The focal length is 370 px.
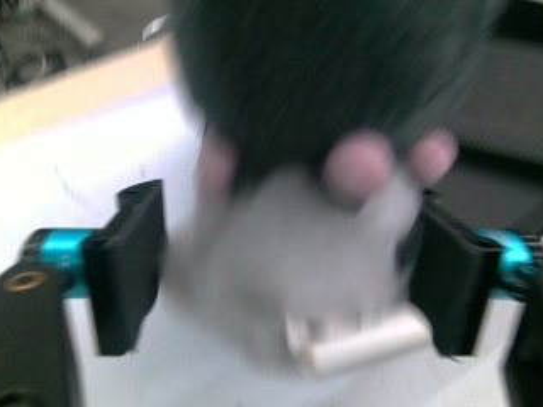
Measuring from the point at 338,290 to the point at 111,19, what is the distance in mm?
1634

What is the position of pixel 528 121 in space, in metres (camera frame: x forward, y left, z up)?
(0.224, -0.147, 0.047)

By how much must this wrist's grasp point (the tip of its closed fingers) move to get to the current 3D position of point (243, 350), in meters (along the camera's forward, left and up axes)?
(0.040, 0.012, -0.054)

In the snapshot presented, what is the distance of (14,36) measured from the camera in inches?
50.11

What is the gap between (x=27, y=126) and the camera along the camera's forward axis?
21.9 centimetres

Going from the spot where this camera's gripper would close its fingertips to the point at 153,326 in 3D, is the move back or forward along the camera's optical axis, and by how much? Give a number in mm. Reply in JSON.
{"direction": "forward", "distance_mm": 43}

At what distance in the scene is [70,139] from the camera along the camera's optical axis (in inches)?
8.40

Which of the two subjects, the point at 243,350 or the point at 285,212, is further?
the point at 243,350

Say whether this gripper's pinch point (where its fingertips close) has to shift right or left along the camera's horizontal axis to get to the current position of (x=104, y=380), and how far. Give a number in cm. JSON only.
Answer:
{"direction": "left", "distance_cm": 6.8}

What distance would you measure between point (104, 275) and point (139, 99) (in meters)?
0.190

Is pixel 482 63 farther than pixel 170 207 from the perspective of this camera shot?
Yes

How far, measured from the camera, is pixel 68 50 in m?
1.251

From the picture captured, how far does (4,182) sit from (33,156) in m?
0.021

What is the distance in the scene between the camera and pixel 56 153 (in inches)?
8.15

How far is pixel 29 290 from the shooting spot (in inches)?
2.43

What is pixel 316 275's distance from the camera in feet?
0.339

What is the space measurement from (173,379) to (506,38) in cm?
33.4

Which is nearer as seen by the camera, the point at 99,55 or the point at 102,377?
the point at 102,377

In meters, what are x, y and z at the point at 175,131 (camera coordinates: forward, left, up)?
(0.222, 0.059, 0.044)

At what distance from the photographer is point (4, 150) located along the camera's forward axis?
206 mm

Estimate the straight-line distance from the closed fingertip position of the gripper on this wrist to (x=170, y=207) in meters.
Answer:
0.094

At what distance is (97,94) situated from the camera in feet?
0.792

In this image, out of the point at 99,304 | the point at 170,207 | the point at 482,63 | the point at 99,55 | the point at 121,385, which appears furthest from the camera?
the point at 99,55

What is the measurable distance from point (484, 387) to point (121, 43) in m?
1.479

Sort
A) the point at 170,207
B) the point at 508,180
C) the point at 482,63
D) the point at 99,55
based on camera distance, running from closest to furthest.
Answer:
the point at 170,207, the point at 508,180, the point at 482,63, the point at 99,55

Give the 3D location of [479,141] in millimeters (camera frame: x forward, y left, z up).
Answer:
(216, -116, 35)
